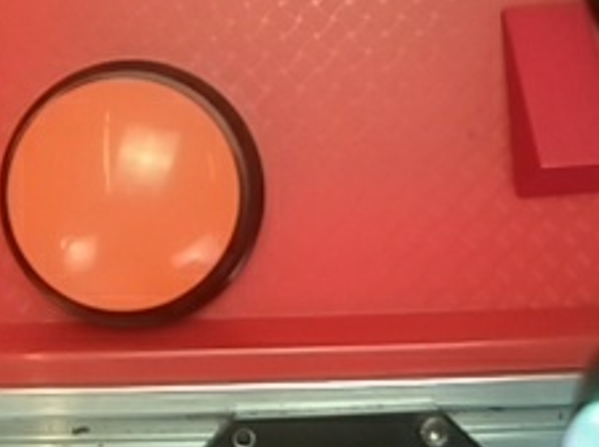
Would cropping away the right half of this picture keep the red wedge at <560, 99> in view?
No.
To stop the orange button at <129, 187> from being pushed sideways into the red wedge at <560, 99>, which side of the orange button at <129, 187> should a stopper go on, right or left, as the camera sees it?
Right.
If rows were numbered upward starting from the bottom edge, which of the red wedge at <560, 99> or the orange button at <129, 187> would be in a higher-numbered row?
The red wedge.
